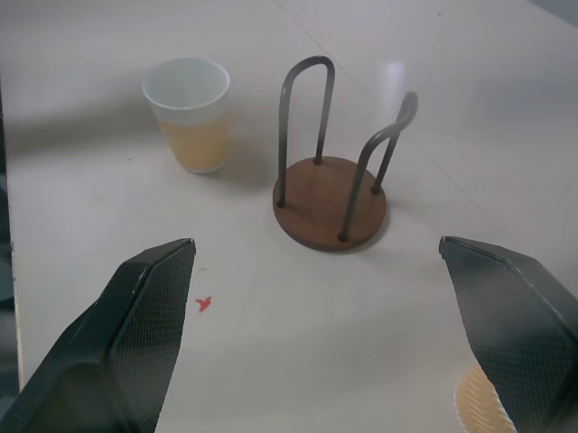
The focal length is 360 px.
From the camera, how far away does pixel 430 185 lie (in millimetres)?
344

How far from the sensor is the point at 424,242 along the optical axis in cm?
30.8

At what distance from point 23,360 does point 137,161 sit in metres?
0.193

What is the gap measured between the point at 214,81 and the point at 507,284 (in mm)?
296

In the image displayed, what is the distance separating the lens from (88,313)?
0.065 metres

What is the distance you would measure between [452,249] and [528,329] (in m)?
0.031

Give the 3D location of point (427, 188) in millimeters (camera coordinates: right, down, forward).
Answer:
(137, -29, 343)

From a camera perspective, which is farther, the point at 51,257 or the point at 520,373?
the point at 51,257

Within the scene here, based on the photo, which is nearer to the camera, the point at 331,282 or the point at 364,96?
the point at 331,282

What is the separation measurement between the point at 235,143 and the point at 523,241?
28.4 centimetres

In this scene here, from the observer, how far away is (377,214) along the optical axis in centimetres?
31.8

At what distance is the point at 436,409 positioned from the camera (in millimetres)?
236

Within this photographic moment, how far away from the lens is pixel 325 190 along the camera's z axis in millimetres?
333

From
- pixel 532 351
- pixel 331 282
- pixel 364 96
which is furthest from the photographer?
pixel 364 96

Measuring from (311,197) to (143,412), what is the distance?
0.889 feet

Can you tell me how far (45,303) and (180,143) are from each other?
16.6 cm

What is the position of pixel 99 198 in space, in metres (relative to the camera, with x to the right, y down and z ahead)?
(-0.170, -0.017, 0.327)

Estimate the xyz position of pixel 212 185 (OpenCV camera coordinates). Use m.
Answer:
(-0.068, -0.031, 0.338)

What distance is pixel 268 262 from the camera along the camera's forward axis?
29.3 cm

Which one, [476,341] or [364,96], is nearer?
[476,341]

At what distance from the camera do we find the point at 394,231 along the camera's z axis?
31.3cm

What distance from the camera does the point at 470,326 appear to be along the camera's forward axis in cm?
8.6

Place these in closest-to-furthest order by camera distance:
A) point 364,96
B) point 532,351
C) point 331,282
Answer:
point 532,351 < point 331,282 < point 364,96
